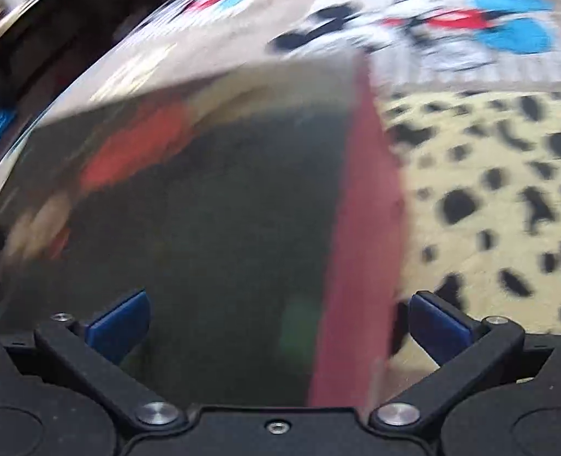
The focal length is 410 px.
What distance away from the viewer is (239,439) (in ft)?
0.179

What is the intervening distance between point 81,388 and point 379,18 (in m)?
0.551

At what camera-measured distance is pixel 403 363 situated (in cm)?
22.6

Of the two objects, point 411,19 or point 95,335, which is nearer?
point 95,335

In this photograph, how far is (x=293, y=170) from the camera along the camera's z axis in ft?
0.528

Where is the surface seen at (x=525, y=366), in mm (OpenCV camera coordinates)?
(57, 33, 79)

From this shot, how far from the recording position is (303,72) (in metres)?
0.181

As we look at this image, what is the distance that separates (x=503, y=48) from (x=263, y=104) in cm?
33.8

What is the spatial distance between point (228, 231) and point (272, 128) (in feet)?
0.170

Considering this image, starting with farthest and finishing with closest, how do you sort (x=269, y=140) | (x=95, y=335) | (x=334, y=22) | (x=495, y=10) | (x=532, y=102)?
(x=334, y=22) > (x=495, y=10) > (x=532, y=102) > (x=269, y=140) > (x=95, y=335)

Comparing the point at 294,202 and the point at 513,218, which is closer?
the point at 294,202

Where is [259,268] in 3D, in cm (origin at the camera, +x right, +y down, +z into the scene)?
(-0.7, 1.4, 14.1)

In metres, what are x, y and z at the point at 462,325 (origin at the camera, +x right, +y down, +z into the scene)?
(0.047, 0.026, 0.097)

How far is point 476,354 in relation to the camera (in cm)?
7.4

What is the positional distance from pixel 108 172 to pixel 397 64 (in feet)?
1.080

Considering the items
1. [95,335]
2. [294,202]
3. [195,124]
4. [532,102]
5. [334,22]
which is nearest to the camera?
[95,335]

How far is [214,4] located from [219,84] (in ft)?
2.248

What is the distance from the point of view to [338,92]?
16.4 cm

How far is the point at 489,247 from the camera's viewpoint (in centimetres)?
24.9

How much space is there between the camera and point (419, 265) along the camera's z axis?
261 mm

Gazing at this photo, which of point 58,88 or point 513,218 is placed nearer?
point 513,218

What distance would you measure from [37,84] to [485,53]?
6.271 ft

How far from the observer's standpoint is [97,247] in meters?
0.191
